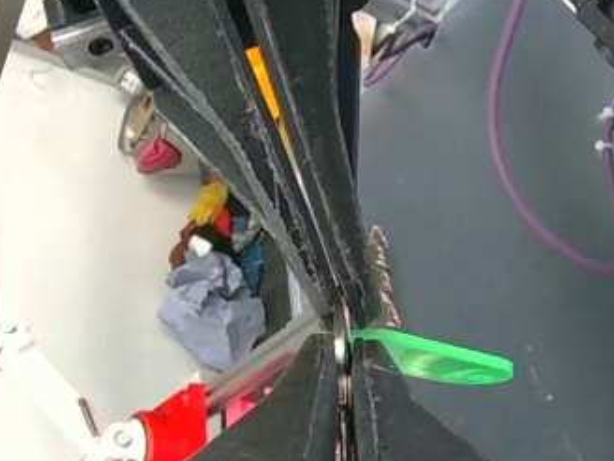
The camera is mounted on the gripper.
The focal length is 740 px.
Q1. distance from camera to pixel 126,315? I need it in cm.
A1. 242.5 cm

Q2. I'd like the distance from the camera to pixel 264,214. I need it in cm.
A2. 14.1 cm

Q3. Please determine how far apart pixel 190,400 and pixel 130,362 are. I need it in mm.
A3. 1489 mm

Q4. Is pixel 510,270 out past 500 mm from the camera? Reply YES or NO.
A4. YES

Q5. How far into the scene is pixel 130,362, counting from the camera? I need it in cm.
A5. 235.5 cm

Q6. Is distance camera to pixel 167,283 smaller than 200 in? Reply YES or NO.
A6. YES

